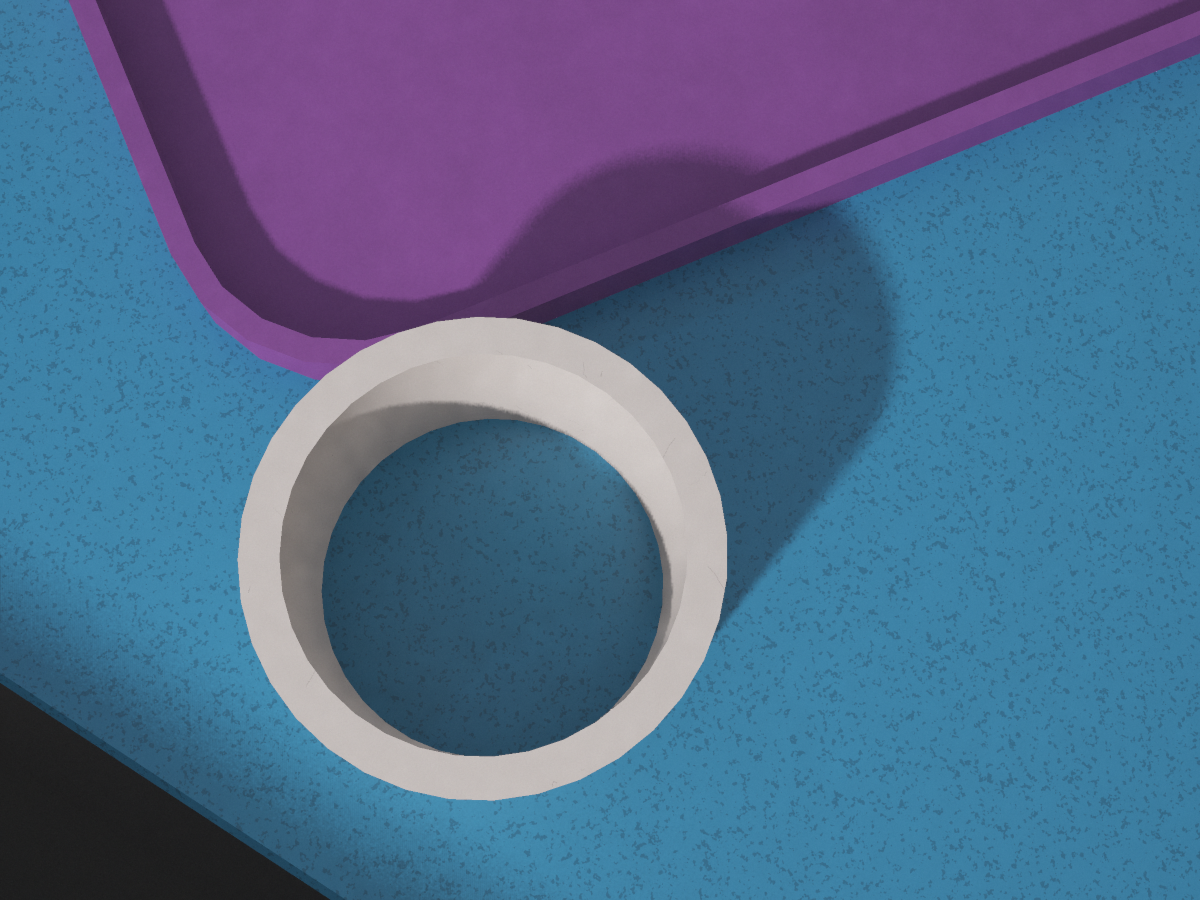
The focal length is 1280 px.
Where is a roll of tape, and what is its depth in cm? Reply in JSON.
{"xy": [418, 403], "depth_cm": 27.0}
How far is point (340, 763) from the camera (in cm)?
27.6
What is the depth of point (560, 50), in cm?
31.5
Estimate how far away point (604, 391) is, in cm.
24.8
